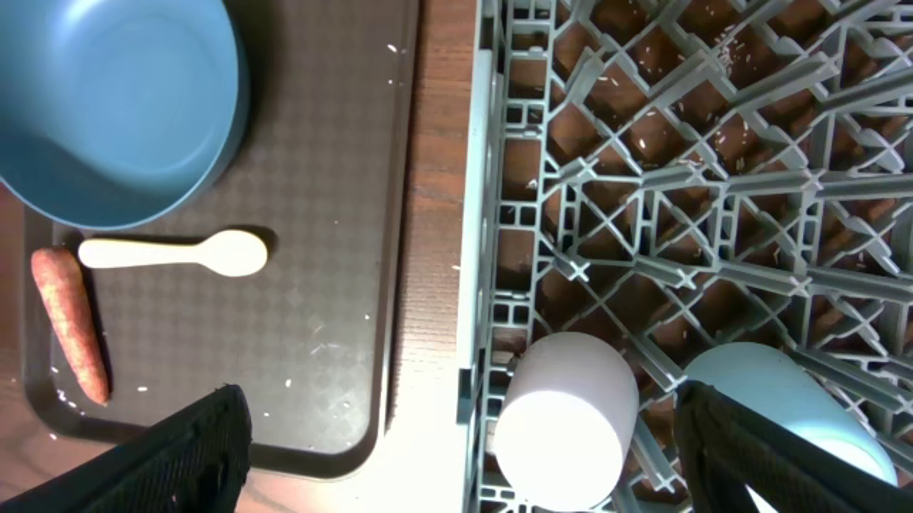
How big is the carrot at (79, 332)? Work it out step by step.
Real size ≈ 12.7 cm
Edge pixels: (47, 248), (106, 401)
Apparent size = √((106 − 47)² + (401 − 248)²) = 164 px
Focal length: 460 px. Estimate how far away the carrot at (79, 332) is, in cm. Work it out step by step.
Distance from the camera = focal length × real size ÷ apparent size = 460 × 12.7 ÷ 164 = 35.6 cm
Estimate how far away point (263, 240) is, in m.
0.346
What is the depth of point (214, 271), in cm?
35.3
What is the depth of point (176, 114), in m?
0.345
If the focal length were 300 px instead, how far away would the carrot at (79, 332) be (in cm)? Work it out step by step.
Distance from the camera = focal length × real size ÷ apparent size = 300 × 12.7 ÷ 164 = 23.2 cm
